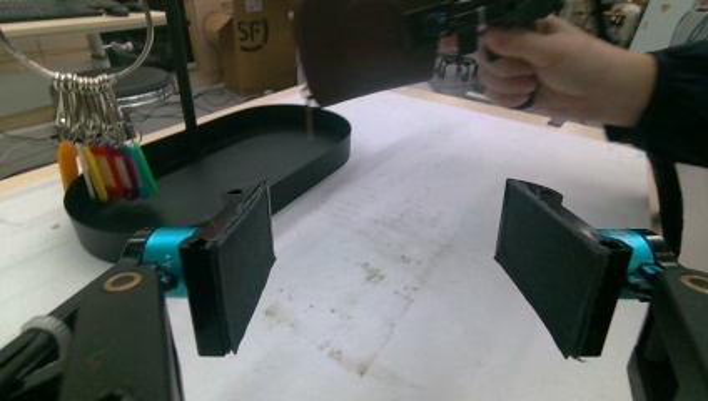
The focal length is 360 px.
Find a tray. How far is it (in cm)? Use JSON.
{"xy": [251, 146], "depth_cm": 43.4}
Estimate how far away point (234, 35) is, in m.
2.345
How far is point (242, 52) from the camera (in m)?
2.425
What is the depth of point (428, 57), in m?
0.271
